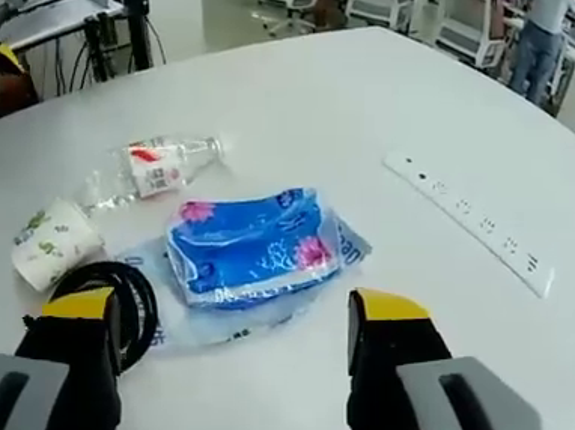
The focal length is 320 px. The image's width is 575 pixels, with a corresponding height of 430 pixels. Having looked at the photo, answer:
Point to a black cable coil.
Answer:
[124, 293]

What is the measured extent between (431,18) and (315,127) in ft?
12.77

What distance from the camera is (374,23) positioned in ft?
7.76

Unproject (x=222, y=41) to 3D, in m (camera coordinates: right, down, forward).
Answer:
(-0.588, -1.647, 2.654)

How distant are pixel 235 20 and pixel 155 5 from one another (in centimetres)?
189.6

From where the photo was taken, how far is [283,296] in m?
0.26

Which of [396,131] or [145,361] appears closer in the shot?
[145,361]

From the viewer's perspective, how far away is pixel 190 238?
0.814ft

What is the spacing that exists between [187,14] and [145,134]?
5.866ft

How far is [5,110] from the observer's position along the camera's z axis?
3.538ft

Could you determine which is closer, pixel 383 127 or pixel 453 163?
pixel 453 163

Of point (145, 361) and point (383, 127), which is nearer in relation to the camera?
point (145, 361)

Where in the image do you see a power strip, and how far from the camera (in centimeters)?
(474, 221), 35.3 centimeters

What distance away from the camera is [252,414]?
204 mm

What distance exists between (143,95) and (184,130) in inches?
5.67

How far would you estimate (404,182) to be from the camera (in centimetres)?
38.9

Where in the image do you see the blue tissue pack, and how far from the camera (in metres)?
(249, 247), 0.263 metres

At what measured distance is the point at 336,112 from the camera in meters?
0.49

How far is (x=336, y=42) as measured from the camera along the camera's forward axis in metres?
0.74

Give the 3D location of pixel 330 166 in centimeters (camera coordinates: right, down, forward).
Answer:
(5.5, -6.0, 39.7)
